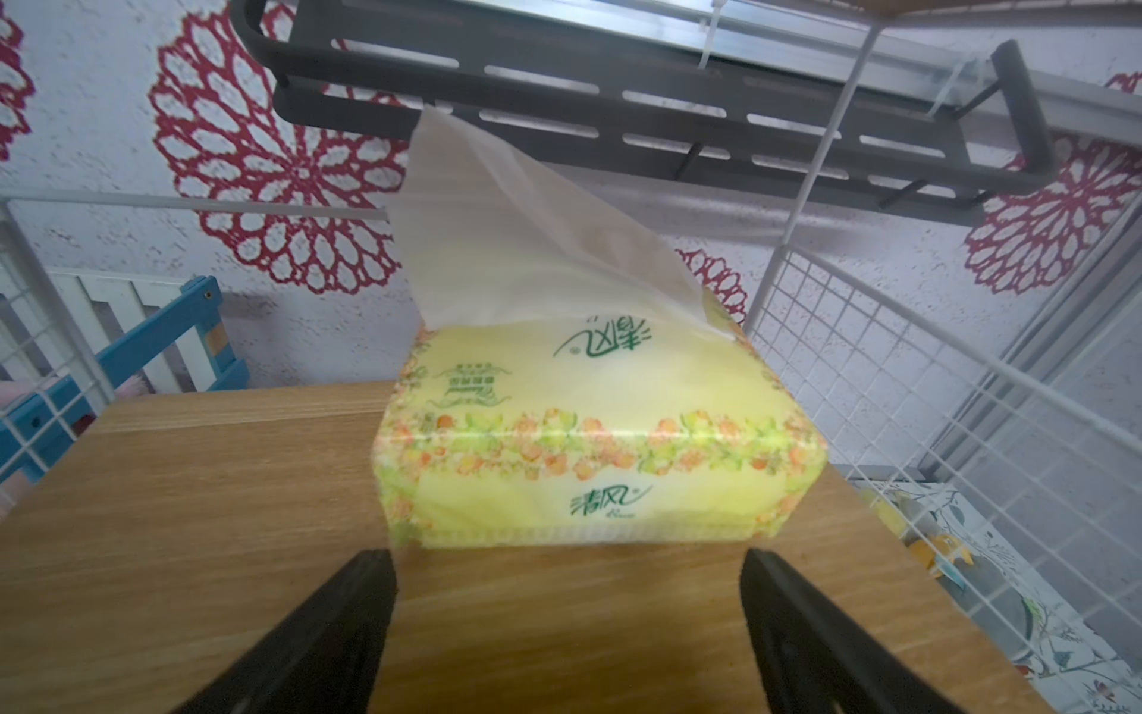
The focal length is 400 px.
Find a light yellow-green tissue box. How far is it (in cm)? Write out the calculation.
Location: (596, 429)
Edge pixels: (380, 427), (803, 414)
Size in pixels = sqrt((803 - 380)^2 + (427 - 414)^2) = 423 px
Actual size ≈ 12.1 cm
Distance = focal length * actual size / size in pixels = 400 * 12.1 / 423 = 11.4 cm
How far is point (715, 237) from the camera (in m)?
0.401
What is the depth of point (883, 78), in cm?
30.0
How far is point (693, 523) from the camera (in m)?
0.128
